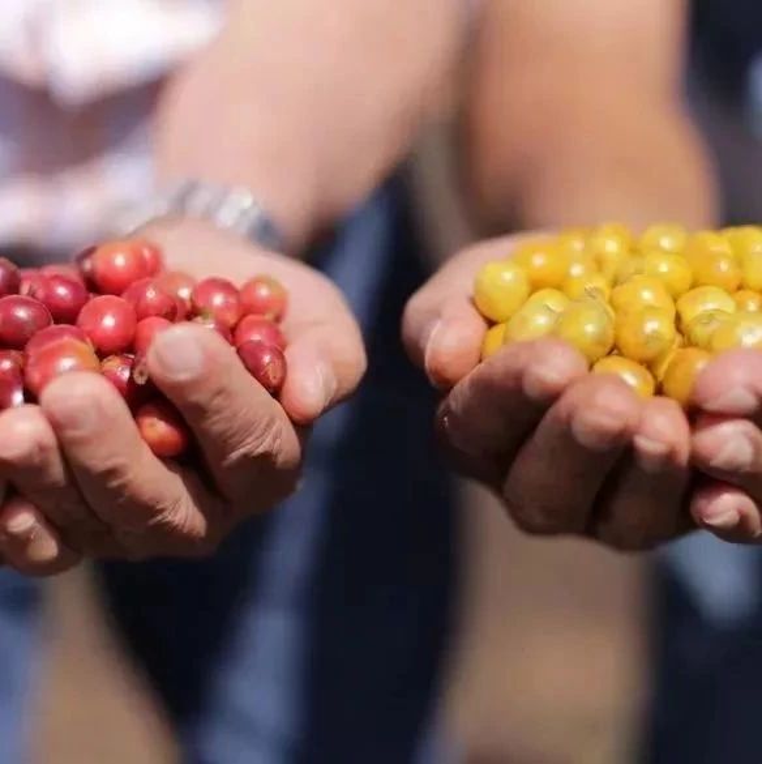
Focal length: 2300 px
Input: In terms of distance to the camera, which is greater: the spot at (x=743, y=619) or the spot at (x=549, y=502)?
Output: spot at (x=743, y=619)
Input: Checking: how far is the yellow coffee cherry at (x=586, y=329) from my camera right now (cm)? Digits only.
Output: 61
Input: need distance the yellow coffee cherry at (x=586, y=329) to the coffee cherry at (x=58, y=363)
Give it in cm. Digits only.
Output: 14
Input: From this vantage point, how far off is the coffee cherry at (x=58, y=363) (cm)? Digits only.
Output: 59
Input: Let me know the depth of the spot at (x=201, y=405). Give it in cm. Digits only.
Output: 58
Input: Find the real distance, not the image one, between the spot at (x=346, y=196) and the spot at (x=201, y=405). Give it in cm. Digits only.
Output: 21
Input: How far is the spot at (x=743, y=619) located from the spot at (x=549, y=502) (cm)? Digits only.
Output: 26
